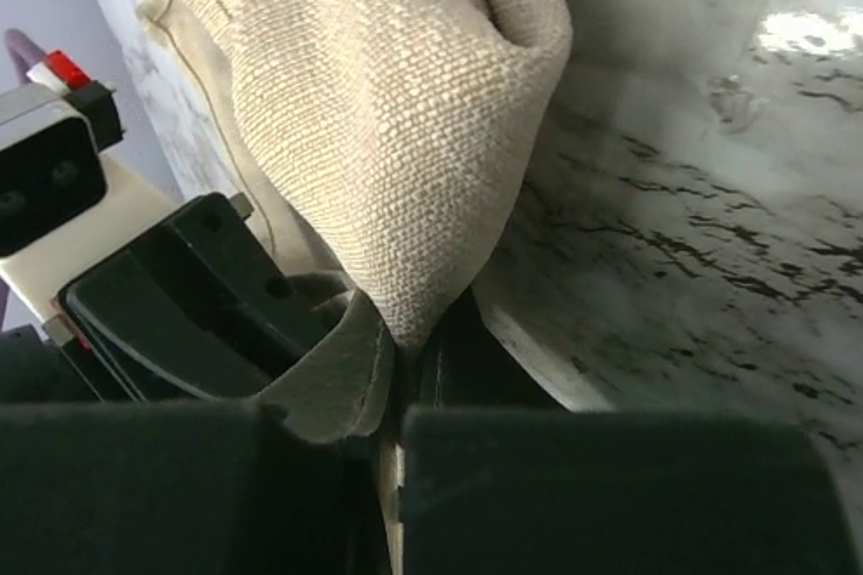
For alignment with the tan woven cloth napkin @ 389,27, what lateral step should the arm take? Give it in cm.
0.2 cm left
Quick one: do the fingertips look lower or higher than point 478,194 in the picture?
lower
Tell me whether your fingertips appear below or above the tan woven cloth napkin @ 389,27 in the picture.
below
